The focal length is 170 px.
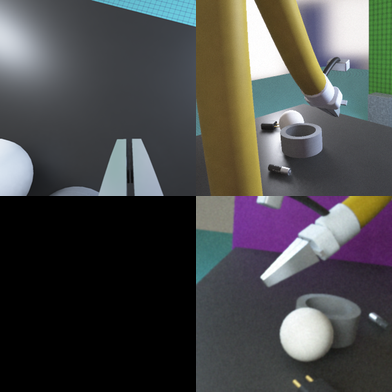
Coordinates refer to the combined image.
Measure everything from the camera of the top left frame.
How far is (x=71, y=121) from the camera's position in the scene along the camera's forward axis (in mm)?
198

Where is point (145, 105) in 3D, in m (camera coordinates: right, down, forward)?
(0.052, 0.009, 0.181)

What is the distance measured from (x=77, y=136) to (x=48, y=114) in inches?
1.71

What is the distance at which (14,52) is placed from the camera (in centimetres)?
23.9

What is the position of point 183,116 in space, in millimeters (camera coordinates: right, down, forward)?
(91, 20, 168)

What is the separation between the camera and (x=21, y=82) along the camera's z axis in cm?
22.5

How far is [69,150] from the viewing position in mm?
191

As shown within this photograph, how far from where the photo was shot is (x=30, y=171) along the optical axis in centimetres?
16.7

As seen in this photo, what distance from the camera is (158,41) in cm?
19.5

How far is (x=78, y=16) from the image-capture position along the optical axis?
0.756 feet

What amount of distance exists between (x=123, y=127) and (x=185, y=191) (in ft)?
0.28

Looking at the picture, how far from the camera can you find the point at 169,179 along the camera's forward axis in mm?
158

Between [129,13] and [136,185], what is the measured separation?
0.20m

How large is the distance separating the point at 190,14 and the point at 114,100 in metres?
0.98

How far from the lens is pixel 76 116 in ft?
0.65

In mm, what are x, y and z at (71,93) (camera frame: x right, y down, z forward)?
(-30, -5, 206)
